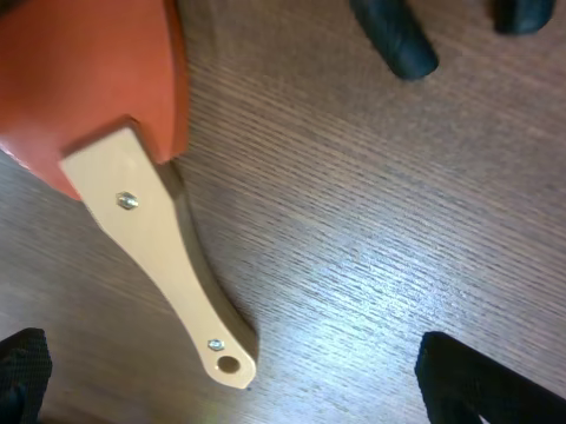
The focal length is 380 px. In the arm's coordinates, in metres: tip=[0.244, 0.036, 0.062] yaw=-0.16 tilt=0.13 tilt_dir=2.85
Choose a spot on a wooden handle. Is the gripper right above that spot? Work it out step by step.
Wooden handle: at (130, 190)
Going straight down, the gripper lands at: (256, 222)
Gap right in the image ≈ -0.048 m
Gap up in the image ≈ 0.019 m
Image right, in the arm's axes = (cos(yaw), sin(yaw)) = (cos(-0.16), sin(-0.16)) = (0.987, -0.159)
Image up, in the arm's axes = (-sin(yaw), cos(yaw)) = (0.159, 0.987)
Move = gap right · image right + gap up · image up = -0.048 · (0.987, -0.159) + 0.019 · (0.159, 0.987) = (-0.044, 0.026) m
Goal = tip + move = (0.244, 0.036) + (-0.044, 0.026) = (0.200, 0.062) m
Length of the move = √((-0.044)² + 0.026²) = 0.051 m
Lined up (within 0.02 m)? 0.051 ≥ 0.02, so no
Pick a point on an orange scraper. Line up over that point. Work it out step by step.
Orange scraper: at (64, 78)
Going straight down, the gripper lands at: (256, 222)
Gap right in the image ≈ -0.070 m
Gap up in the image ≈ 0.059 m
Image right, in the arm's axes = (cos(yaw), sin(yaw)) = (cos(-0.16), sin(-0.16)) = (0.987, -0.159)
Image up, in the arm's axes = (-sin(yaw), cos(yaw)) = (0.159, 0.987)
Move = gap right · image right + gap up · image up = -0.070 · (0.987, -0.159) + 0.059 · (0.159, 0.987) = (-0.060, 0.069) m
Goal = tip + move = (0.244, 0.036) + (-0.060, 0.069) = (0.184, 0.105) m
Length of the move = √((-0.060)² + 0.069²) = 0.091 m
Lined up before the move (within 0.02 m)? 0.091 ≥ 0.02, so no
